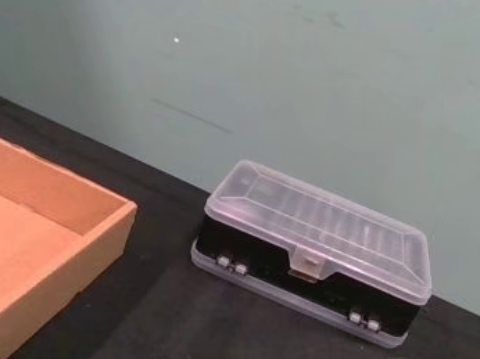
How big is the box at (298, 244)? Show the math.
Real span ≈ 15.0 cm
Endpoints: (207, 205), (427, 300)
Apparent span = √((427 - 207)² + (300 - 205)²) = 240 px
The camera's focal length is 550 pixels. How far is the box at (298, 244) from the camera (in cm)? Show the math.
Distance from the camera = focal length × real span / apparent span = 550 × 15.0 / 240 = 34.4 cm
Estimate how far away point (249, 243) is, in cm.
35.3
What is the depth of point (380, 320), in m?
0.35
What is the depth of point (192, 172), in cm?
77.4
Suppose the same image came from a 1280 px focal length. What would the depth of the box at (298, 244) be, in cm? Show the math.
Distance from the camera = focal length × real span / apparent span = 1280 × 15.0 / 240 = 80.0 cm
